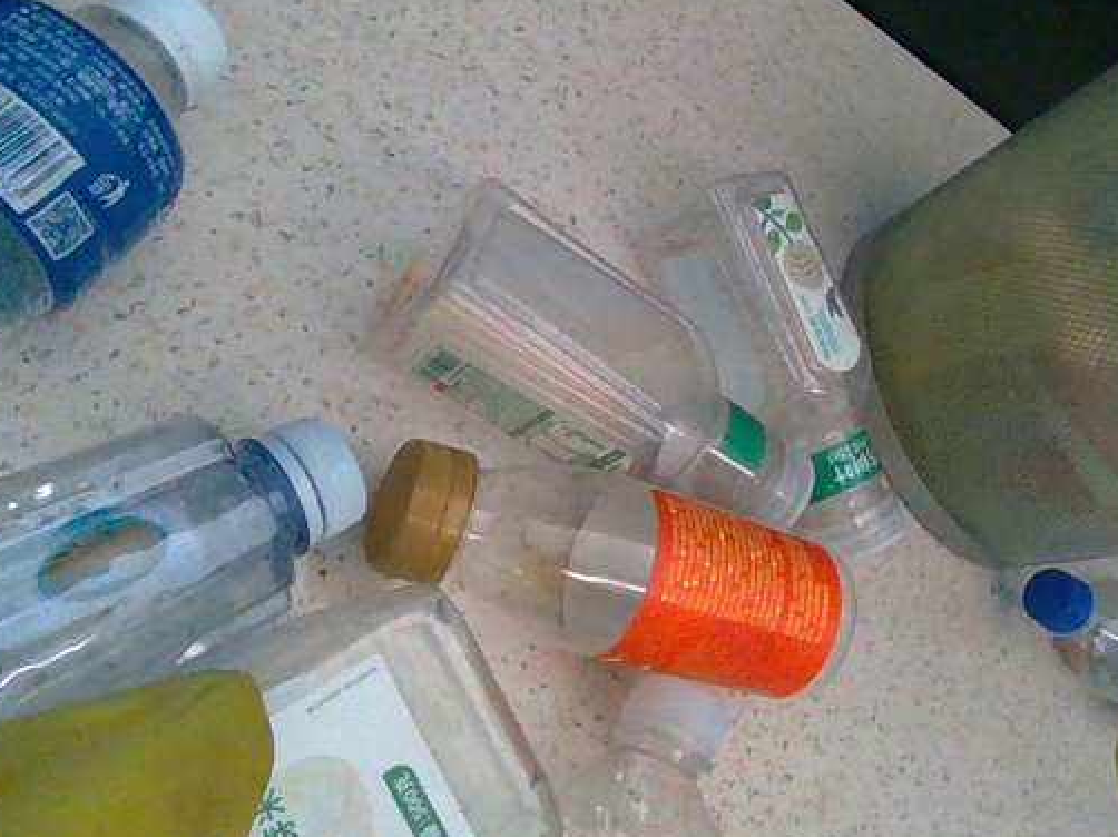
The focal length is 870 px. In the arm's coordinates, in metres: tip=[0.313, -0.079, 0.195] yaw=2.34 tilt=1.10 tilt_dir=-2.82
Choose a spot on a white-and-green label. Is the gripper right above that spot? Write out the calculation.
White-and-green label: at (390, 802)
Spot straight below the gripper: (295, 764)
Gap right in the picture ≈ 0.022 m
Gap up in the picture ≈ -0.007 m
Picture right, in the arm's axes = (cos(yaw), sin(yaw)) = (cos(2.34), sin(2.34)) = (-0.696, 0.718)
Picture up, in the arm's axes = (-sin(yaw), cos(yaw)) = (-0.718, -0.696)
Move = gap right * picture right + gap up * picture up = 0.022 * (-0.696, 0.718) + (-0.007) * (-0.718, -0.696) = (-0.010, 0.021) m
New position = tip + move = (0.313, -0.079) + (-0.010, 0.021) = (0.303, -0.058) m
Length of the move = sqrt((-0.010)^2 + 0.021^2) = 0.023 m
Lined up (within 0.02 m)? 0.023 >= 0.02, so no
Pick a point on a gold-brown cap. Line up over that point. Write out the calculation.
Gold-brown cap: at (424, 510)
Spot straight below the gripper: (295, 764)
Gap right in the picture ≈ 0.024 m
Gap up in the picture ≈ 0.065 m
Picture right, in the arm's axes = (cos(yaw), sin(yaw)) = (cos(2.34), sin(2.34)) = (-0.696, 0.718)
Picture up, in the arm's axes = (-sin(yaw), cos(yaw)) = (-0.718, -0.696)
Move = gap right * picture right + gap up * picture up = 0.024 * (-0.696, 0.718) + 0.065 * (-0.718, -0.696) = (-0.063, -0.028) m
New position = tip + move = (0.313, -0.079) + (-0.063, -0.028) = (0.250, -0.107) m
Length of the move = sqrt((-0.063)^2 + (-0.028)^2) = 0.069 m
Lined up before moving (within 0.02 m)? 0.069 >= 0.02, so no
